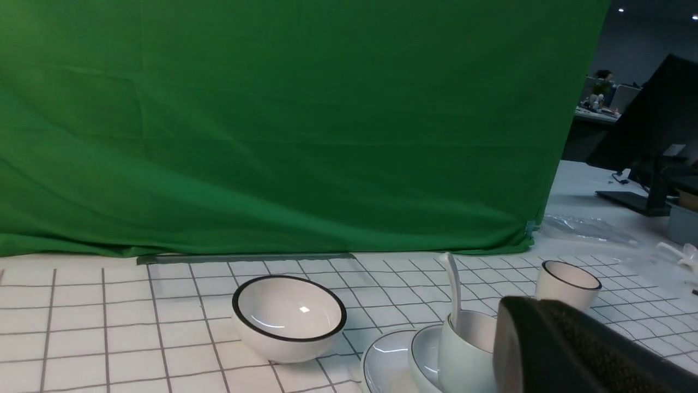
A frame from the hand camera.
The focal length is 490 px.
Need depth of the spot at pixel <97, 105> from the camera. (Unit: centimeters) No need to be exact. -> 55 centimeters
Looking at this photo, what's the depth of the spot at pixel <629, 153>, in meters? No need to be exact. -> 1.46 meters
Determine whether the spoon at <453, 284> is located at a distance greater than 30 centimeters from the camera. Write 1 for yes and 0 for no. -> 1
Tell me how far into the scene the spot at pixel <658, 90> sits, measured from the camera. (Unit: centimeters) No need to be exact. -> 136 centimeters
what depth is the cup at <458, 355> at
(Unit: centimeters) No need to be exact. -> 43 centimeters
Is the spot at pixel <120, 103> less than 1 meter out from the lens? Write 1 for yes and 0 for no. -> 1
